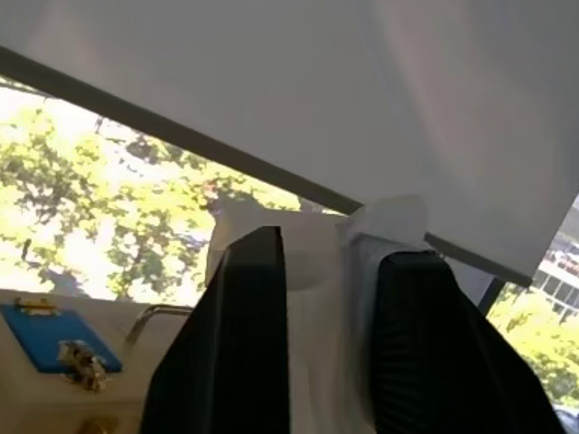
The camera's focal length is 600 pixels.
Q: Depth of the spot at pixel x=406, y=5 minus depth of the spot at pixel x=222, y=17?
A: 164 mm
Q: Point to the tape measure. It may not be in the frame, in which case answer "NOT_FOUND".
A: NOT_FOUND
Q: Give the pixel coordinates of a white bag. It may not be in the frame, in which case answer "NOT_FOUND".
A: x=330, y=339
